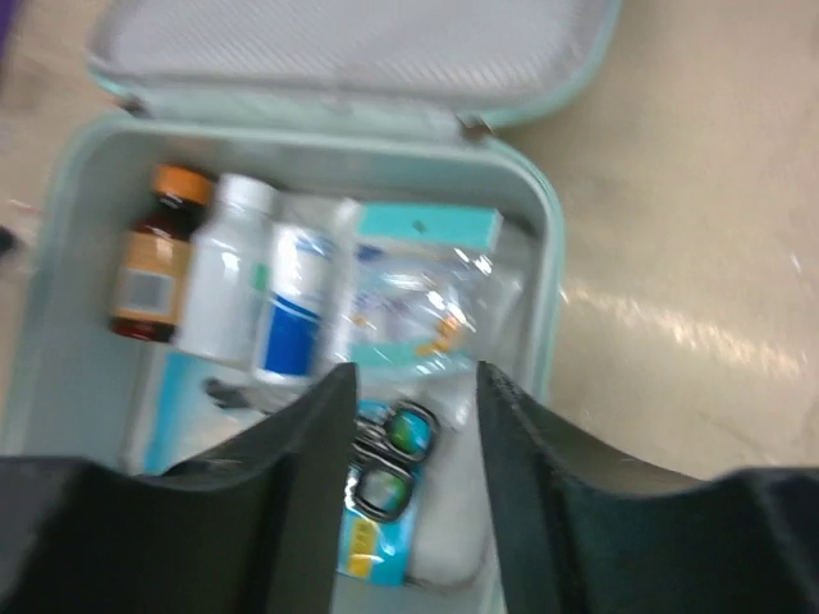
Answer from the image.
L/R offset from the gripper to the white plastic bottle at (228, 267) (centimeters) ... left 10.0
sideways offset of the lid at (499, 63) from fingertips (centimeters) ... right 3.3
required lateral move for the orange cap ... left
jaw tips to the white plastic bottle at (228, 267) forward along the approach axis (centimeters) ... 10.8
the lid at (499, 63) forward offset from the fingertips along the approach axis (centimeters) ... 12.5
